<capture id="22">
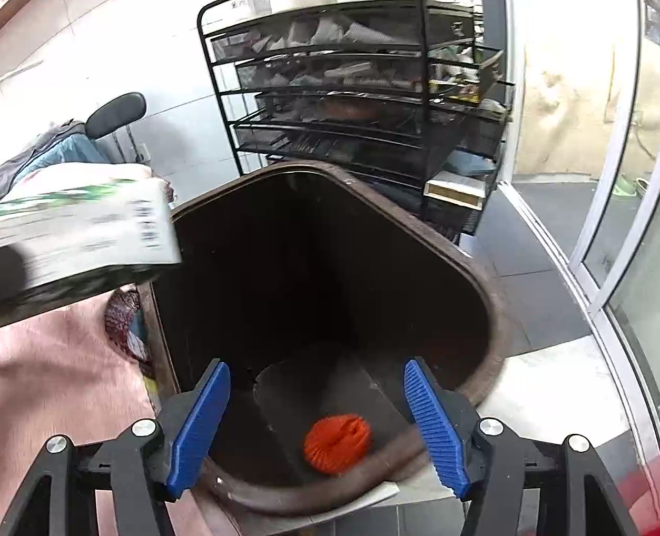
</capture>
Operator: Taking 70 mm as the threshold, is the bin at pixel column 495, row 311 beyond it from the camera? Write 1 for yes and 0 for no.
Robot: 1
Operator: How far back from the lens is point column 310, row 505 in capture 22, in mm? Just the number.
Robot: 110
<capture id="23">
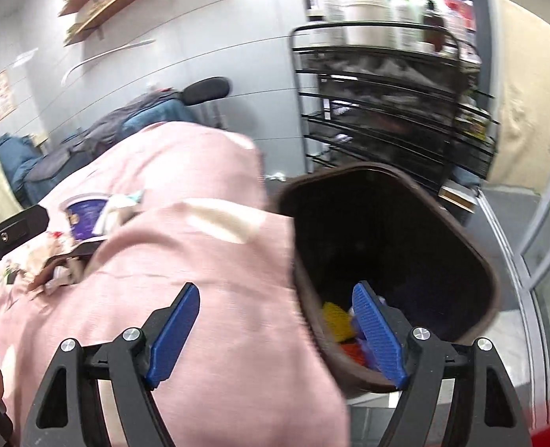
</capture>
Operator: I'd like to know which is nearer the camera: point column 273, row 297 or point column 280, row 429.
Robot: point column 280, row 429
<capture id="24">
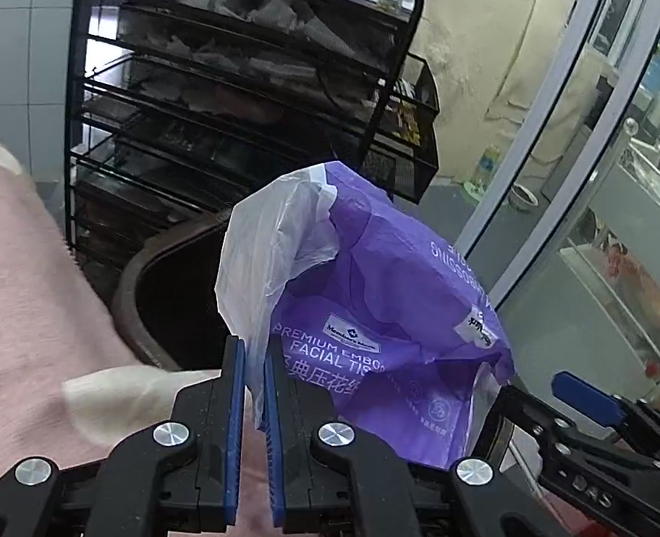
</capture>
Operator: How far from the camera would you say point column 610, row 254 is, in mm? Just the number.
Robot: 969
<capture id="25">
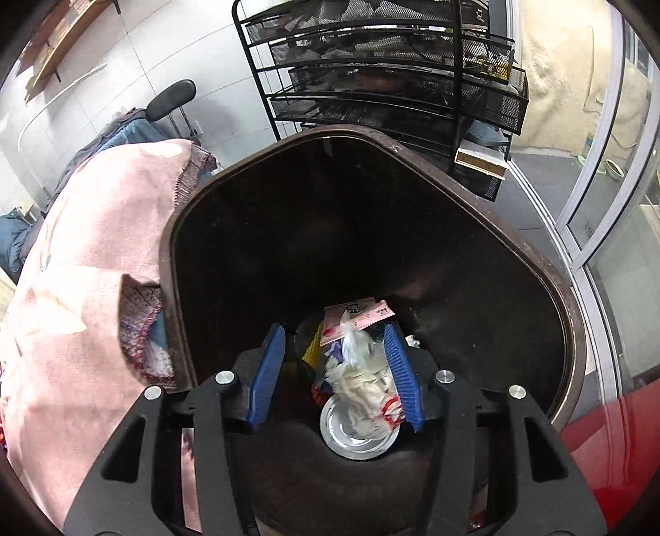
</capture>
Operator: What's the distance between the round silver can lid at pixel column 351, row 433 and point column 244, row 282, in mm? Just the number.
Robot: 216
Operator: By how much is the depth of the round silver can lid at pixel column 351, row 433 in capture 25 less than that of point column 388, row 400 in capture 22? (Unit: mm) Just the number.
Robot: 178
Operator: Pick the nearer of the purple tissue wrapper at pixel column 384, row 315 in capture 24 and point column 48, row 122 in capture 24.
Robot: purple tissue wrapper at pixel column 384, row 315 in capture 24
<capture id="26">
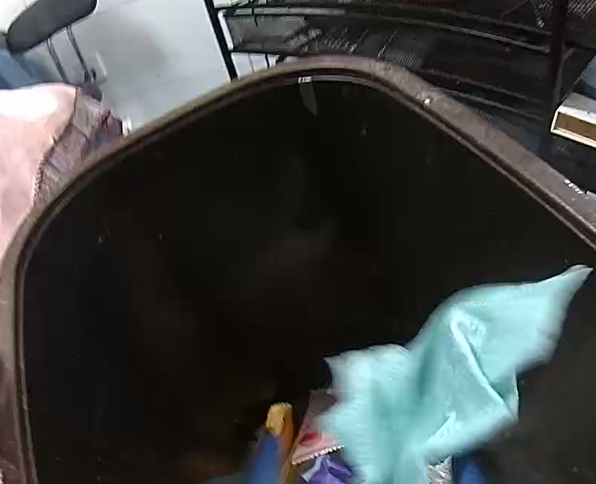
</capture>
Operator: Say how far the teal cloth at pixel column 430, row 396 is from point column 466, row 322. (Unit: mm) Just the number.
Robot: 22
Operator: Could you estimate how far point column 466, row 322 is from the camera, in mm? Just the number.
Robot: 109
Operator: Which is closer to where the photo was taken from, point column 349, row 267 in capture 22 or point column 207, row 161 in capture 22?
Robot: point column 349, row 267 in capture 22
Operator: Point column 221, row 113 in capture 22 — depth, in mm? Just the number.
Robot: 643
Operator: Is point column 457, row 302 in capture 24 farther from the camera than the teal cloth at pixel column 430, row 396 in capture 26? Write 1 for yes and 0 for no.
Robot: 1
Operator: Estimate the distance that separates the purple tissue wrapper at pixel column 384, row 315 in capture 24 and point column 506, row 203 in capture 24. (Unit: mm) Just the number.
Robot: 1188
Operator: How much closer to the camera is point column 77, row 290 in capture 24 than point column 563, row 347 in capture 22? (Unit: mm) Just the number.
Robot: 524
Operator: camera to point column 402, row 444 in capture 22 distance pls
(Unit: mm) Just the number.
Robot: 125
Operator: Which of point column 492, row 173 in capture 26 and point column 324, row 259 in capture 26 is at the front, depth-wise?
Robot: point column 492, row 173 in capture 26
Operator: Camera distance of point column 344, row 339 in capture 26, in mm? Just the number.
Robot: 377
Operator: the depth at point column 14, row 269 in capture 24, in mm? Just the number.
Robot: 186
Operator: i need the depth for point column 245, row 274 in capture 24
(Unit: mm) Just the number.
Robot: 125
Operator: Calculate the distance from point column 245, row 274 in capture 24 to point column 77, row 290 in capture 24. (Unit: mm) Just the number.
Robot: 173
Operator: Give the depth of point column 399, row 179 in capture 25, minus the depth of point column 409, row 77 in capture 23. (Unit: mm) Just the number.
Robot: -194
